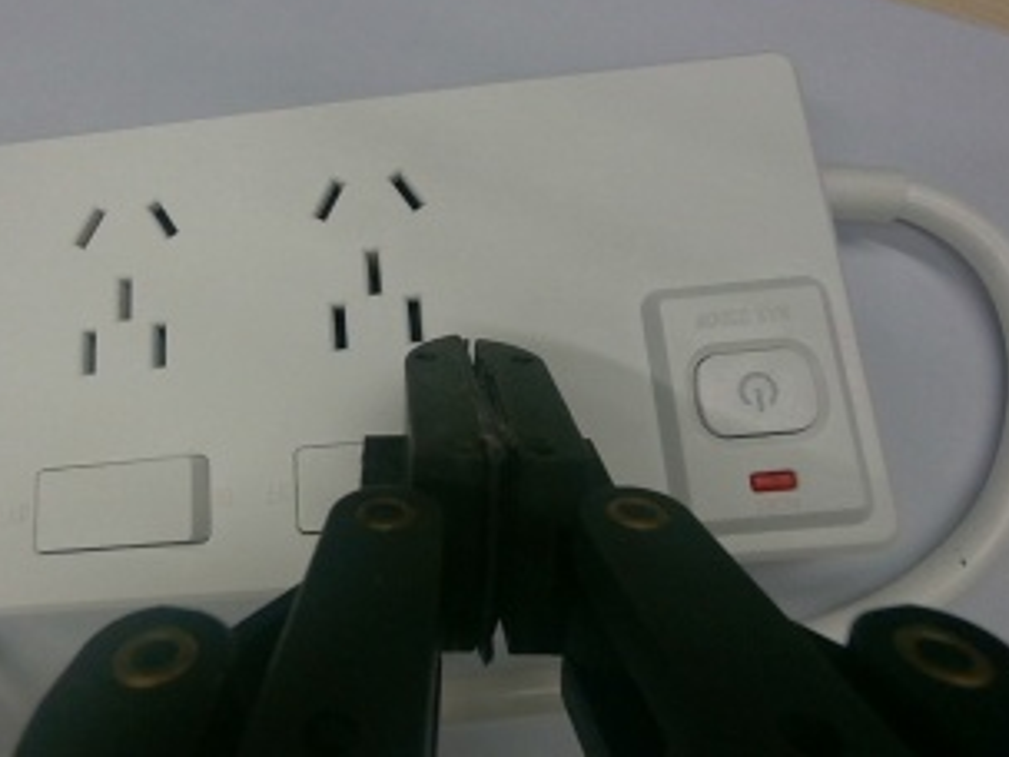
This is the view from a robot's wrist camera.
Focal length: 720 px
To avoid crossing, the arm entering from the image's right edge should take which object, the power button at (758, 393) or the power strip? The power button.
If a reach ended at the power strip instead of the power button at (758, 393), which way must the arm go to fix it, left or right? Right.
